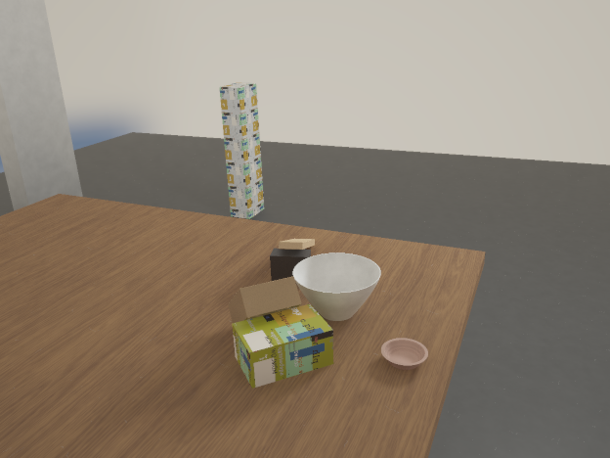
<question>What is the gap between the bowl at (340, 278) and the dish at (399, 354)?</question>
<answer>around 7.3 centimeters</answer>
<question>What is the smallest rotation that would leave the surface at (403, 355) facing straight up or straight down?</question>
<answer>around 1 deg</answer>
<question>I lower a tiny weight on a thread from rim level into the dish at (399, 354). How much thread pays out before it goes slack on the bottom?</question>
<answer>around 1.2 centimeters</answer>
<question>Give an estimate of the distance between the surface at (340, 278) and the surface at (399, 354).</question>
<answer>around 18.4 centimeters</answer>
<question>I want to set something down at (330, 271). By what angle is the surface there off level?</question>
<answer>around 61 deg</answer>
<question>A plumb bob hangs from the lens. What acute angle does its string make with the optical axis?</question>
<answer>around 68 deg</answer>
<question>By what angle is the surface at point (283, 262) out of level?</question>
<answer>around 90 deg</answer>
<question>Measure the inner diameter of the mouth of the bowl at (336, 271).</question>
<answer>around 13.2 centimeters</answer>
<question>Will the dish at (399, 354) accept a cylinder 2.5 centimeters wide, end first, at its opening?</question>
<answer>yes</answer>
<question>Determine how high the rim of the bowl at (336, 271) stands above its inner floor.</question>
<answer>around 6.8 centimeters</answer>
